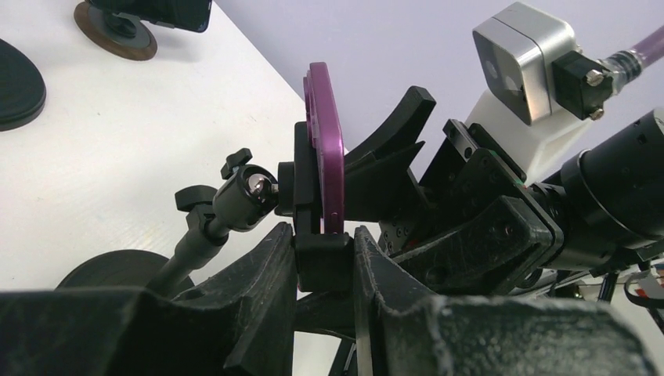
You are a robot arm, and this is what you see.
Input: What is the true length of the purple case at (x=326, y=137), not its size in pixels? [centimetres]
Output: 7.3
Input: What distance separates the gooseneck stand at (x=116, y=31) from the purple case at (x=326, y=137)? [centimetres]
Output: 45.5
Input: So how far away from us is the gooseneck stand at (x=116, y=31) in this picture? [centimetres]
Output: 42.6
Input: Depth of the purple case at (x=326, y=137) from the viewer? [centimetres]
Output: 11.6
